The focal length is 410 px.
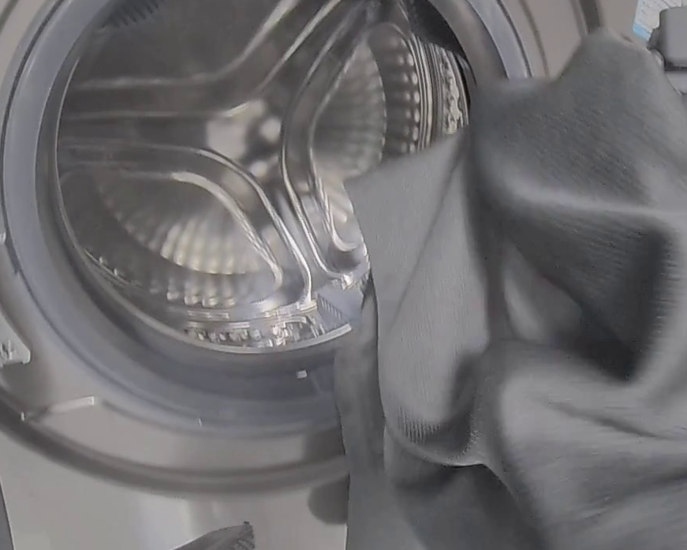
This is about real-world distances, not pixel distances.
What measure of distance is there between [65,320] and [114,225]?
319 mm

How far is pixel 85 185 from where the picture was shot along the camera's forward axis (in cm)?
45.2

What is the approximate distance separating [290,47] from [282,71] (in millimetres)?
29

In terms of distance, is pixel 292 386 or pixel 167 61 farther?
pixel 167 61

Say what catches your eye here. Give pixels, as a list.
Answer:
- garment (559,348)

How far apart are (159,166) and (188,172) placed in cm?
3.5

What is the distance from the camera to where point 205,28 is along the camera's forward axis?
41.7 centimetres

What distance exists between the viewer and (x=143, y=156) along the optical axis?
456 millimetres

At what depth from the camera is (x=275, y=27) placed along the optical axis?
17.23 inches

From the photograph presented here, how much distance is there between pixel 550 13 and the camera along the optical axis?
0.22 meters

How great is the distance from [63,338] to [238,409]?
0.12m

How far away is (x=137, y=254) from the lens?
1.655ft

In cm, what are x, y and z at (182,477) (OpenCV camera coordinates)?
(-12.2, 14.2, 27.3)

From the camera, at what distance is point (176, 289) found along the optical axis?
52.8 centimetres

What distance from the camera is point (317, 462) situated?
31.5 cm

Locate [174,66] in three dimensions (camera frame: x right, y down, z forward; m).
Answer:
(-0.190, -0.227, 0.423)

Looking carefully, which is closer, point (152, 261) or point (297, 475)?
point (297, 475)

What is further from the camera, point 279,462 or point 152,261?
point 152,261
